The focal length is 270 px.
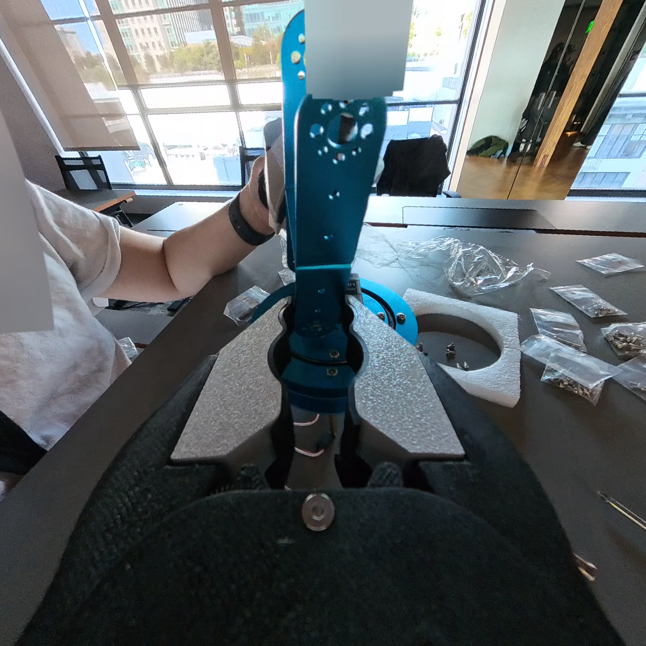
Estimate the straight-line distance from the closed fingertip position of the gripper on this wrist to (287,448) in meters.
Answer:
0.118

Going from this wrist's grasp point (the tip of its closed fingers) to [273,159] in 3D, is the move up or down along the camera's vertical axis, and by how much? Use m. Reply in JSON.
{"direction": "up", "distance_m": 0.092}

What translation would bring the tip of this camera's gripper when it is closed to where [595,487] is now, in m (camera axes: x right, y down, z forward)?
(0.179, 0.120, 0.023)

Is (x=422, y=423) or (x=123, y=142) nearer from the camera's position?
(x=422, y=423)

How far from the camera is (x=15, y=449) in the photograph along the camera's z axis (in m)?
0.210

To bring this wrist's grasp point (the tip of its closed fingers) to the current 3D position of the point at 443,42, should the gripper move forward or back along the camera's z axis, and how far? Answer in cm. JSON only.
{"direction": "forward", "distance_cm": 233.1}

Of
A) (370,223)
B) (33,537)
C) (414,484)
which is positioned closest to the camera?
(414,484)

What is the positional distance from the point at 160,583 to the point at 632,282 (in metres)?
0.519

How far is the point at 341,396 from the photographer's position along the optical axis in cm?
14.3

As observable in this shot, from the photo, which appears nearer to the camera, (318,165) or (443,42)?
(318,165)

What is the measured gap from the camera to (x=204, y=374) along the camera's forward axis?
0.283ft

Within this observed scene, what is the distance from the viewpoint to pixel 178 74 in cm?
298.8

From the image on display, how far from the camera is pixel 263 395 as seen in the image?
3.11 inches

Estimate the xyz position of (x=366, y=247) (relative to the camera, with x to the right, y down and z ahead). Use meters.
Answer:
(0.071, -0.124, 0.442)

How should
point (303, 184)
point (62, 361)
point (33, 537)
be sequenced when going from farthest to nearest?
1. point (62, 361)
2. point (33, 537)
3. point (303, 184)

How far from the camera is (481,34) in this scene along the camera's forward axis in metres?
2.259

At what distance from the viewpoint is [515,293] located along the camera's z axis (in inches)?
13.15

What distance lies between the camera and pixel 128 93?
3.169m

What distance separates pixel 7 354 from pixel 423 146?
282.4 cm

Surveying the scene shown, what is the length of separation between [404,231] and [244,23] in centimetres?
361.2

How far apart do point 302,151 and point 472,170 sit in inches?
123.97

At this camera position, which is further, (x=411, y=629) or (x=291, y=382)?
(x=291, y=382)

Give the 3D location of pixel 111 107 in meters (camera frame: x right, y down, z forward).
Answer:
(-2.546, -2.594, 3.263)

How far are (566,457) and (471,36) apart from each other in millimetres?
3657

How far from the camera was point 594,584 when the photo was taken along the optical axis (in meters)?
0.143

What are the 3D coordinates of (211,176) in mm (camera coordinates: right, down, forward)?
(-1503, -1985, 3664)

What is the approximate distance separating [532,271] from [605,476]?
0.268m
